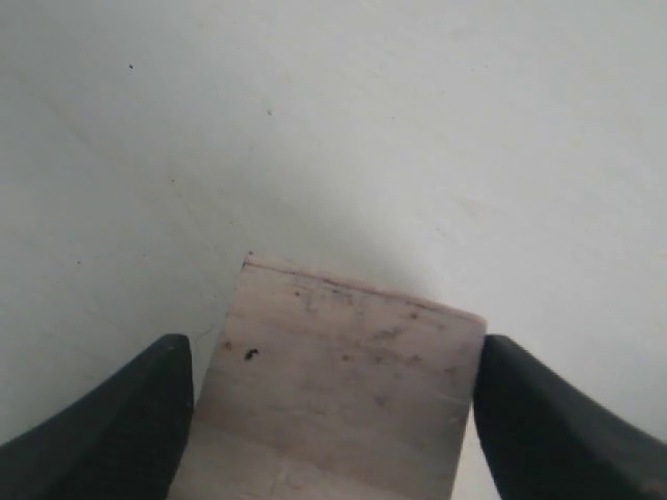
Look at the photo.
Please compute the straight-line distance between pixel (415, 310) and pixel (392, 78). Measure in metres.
approx 0.120 m
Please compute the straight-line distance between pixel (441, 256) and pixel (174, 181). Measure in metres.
approx 0.109 m
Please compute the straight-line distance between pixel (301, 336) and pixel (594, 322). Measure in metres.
approx 0.109 m
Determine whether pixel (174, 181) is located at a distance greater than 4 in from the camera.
Yes
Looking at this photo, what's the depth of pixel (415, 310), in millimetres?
Depth: 111 mm.
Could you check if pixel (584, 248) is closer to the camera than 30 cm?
Yes
